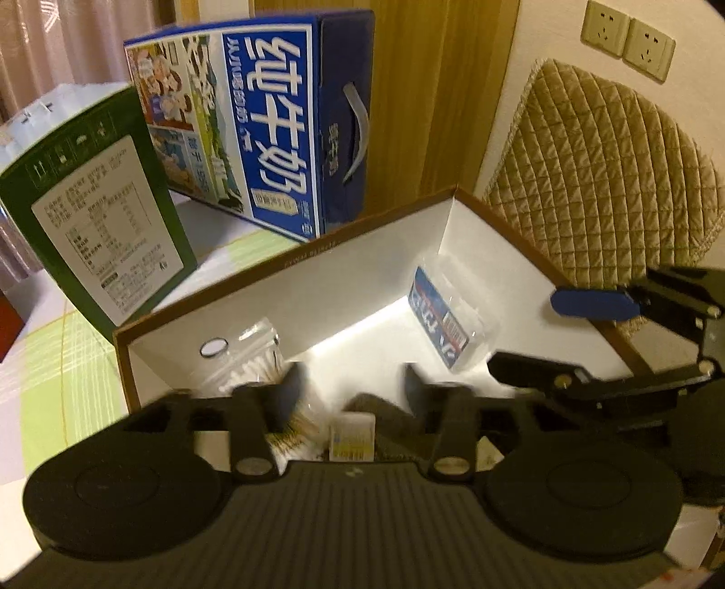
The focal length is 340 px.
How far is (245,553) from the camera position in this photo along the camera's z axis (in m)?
0.038

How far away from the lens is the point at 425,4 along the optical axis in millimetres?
352

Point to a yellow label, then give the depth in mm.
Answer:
(352, 436), 192 mm

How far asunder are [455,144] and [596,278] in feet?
1.247

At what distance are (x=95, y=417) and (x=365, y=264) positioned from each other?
27.4 cm

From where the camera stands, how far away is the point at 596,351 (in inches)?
6.98

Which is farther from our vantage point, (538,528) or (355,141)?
(355,141)

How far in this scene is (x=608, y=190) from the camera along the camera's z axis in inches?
16.84

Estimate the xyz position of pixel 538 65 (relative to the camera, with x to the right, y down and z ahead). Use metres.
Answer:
(0.325, -0.398, 0.434)

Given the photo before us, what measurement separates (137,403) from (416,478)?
14.2 centimetres

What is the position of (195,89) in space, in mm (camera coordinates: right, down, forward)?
(-150, -193, 255)

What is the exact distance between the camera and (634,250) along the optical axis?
416mm

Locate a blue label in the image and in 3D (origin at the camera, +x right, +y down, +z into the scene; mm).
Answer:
[447, 320], at (70, 21, 251)

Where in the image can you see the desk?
(59, 363)

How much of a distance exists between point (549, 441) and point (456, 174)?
724mm

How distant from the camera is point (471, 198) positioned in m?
0.232

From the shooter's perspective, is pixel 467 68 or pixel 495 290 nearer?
pixel 495 290

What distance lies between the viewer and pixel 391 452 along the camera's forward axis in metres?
0.205

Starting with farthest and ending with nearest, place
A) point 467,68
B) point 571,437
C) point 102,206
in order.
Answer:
point 467,68
point 102,206
point 571,437

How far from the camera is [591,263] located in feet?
1.640
